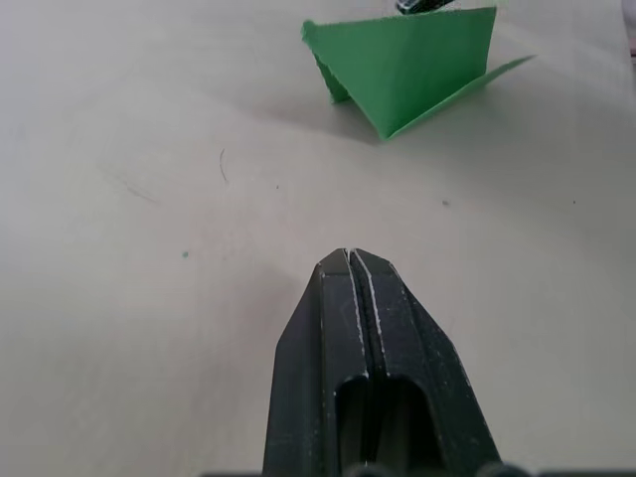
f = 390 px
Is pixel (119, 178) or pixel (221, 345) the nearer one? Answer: pixel (221, 345)
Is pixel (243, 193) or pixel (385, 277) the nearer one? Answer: pixel (385, 277)
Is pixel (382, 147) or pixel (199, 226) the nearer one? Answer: pixel (199, 226)
